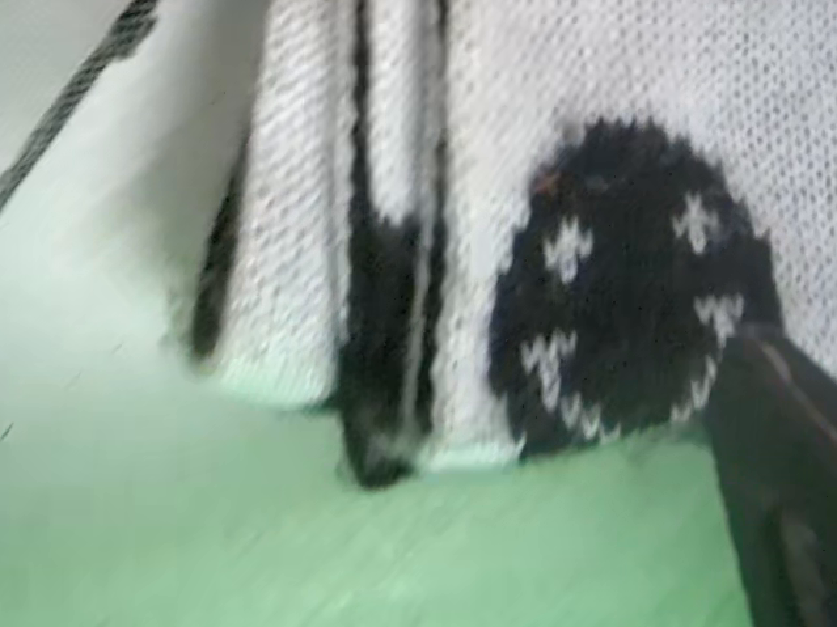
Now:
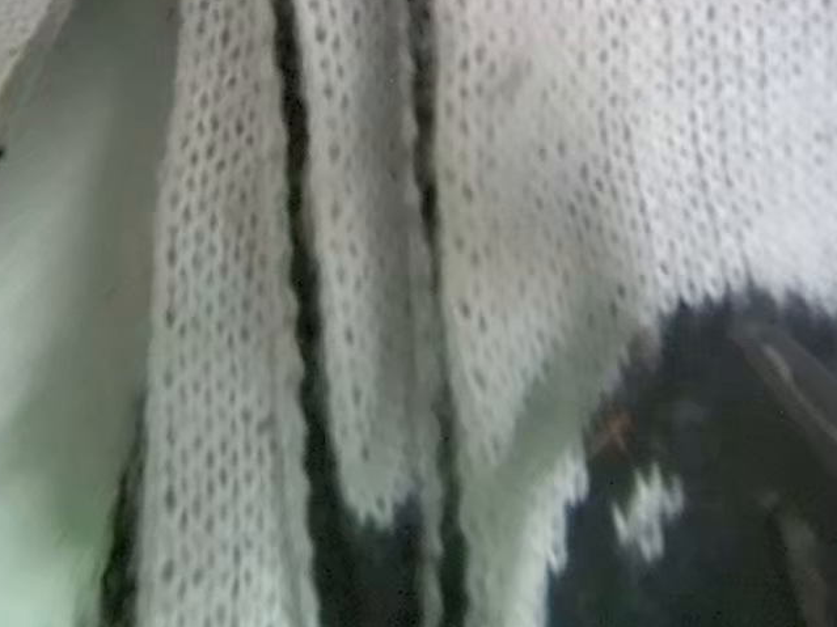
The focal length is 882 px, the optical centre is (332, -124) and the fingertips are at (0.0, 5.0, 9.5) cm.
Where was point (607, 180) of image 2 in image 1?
[558, 29]
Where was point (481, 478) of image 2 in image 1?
[460, 191]
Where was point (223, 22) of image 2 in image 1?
out of view
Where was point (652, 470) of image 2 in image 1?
[573, 221]
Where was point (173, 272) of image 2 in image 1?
[276, 54]
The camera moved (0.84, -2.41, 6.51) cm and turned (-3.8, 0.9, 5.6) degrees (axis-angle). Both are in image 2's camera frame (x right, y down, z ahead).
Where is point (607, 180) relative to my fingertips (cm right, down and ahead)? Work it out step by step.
Same point in image 1: (558, 29)
Lens distortion: small
Corrected for the turn = (558, 29) rotated by (3.8, -0.9, -5.6) degrees = (552, -53)
Shift in y = -53 - 180 = -233 px
Pixels from centre = -53 - (-124) = 71 px
Depth = (focal length · move down - pixels from centre · move ahead) / shift = (882 · (-2.41) - 71 · 6.51) / (-233) = (-2125.62 - 462.21) / (-233) = -2587.83 / (-233) = 11.1 cm
Right of the camera ≈ 3.5 cm
Down from the camera ≈ 3.6 cm
From the fingertips = (right, down, depth) - fingertips = (3.5, 3.6, 11.1) - (0.0, 5.0, 9.5) = (3.5, -1.4, 1.6) cm
Between the fingers? no
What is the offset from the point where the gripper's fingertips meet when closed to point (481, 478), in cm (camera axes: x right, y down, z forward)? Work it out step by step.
Same point in image 1: (460, 191)
Lens distortion: small
Corrected for the turn = (460, 191) rotated by (3.8, -0.9, -5.6) degrees = (470, 113)
Shift in y = 113 - 478 = -365 px
Pixels from centre = 113 - (-124) = 237 px
Depth = (focal length · move down - pixels from centre · move ahead) / shift = (882 · (-2.41) - 237 · 6.51) / (-365) = (-2125.62 - 1542.87) / (-365) = -3668.49 / (-365) = 10.1 cm
Right of the camera ≈ 1.7 cm
Down from the camera ≈ 6.5 cm
From the fingertips = (right, down, depth) - fingertips = (1.7, 6.5, 10.1) - (0.0, 5.0, 9.5) = (1.7, 1.5, 0.6) cm
Between the fingers? maybe
